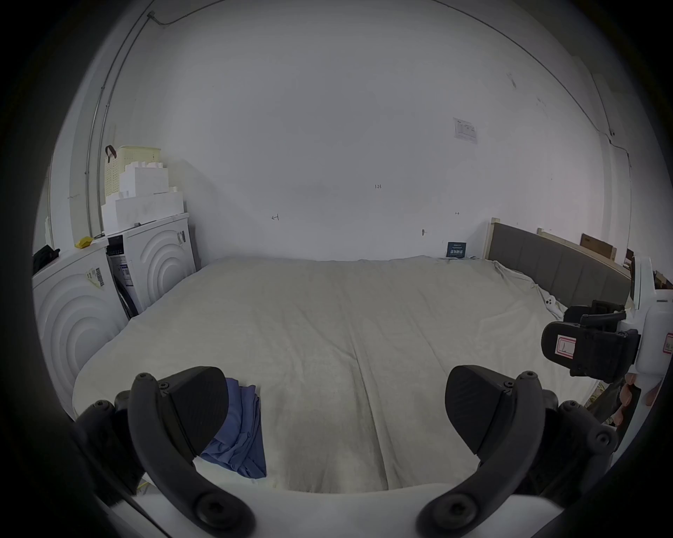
How far apart are the surface at (458, 296) and the surface at (479, 193) in real space, point to point, in inches? Return JSON.
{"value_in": 38.4}
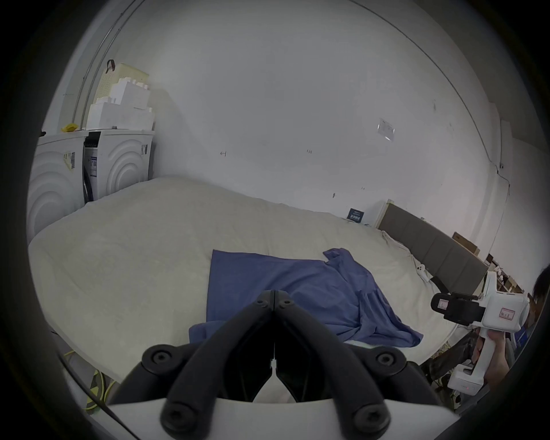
How far apart are the surface at (289, 126) and the surface at (174, 125) in real space, point to point, in inches? Return JSON.
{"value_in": 36.9}
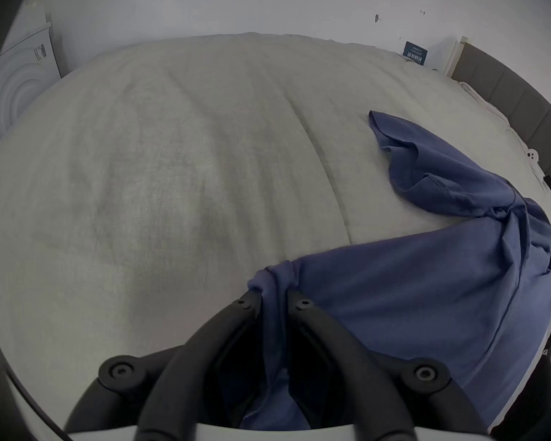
How far apart are the surface at (280, 121) and the surface at (421, 181) in real space, point to point, in inches? Return JSON.
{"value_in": 5.6}
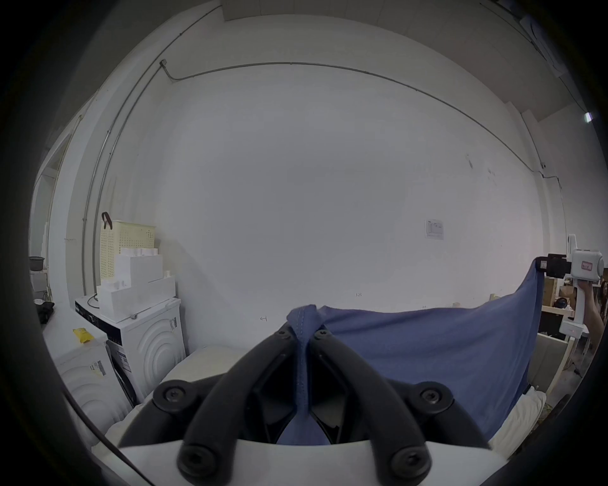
How far apart are the surface at (351, 256) and the surface at (205, 194) in real space, point to point, in inches? Return JSON.
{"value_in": 44.7}
